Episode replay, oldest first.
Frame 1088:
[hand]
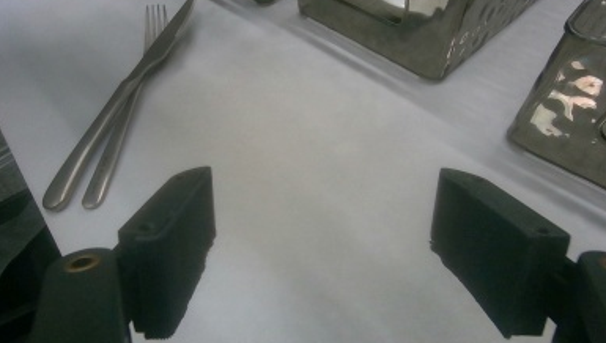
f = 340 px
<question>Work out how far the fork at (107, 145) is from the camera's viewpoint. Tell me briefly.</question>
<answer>The fork at (107, 145) sits about 23 centimeters away.</answer>
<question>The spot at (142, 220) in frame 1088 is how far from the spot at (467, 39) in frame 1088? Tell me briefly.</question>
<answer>Roughly 24 centimeters.</answer>
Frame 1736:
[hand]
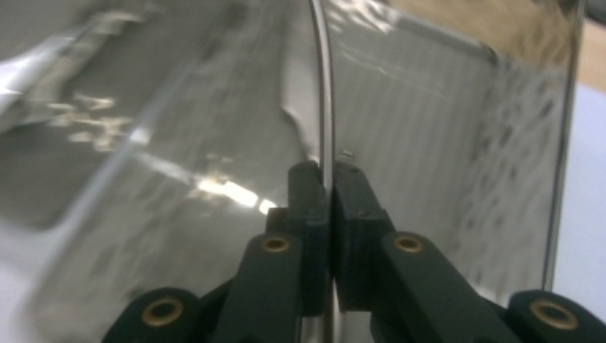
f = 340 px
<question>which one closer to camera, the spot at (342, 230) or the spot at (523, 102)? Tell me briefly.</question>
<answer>The spot at (342, 230) is in front.</answer>
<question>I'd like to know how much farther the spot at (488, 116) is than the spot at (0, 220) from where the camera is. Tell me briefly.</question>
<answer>Looks like 5 centimeters.</answer>
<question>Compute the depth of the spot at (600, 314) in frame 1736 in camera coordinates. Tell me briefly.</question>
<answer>About 20 centimeters.</answer>
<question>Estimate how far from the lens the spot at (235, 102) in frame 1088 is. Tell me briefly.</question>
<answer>25 centimeters, roughly.</answer>
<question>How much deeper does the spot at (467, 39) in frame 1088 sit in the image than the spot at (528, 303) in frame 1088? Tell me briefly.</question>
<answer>Estimated 16 centimeters.</answer>
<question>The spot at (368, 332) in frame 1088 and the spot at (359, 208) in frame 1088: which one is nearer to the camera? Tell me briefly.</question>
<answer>It looks like the spot at (368, 332) in frame 1088 is nearer.</answer>
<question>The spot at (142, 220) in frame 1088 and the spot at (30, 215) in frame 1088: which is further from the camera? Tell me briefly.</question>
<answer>That's the spot at (30, 215) in frame 1088.</answer>
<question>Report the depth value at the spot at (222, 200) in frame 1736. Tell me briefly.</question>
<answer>It's roughly 20 centimeters from the lens.</answer>
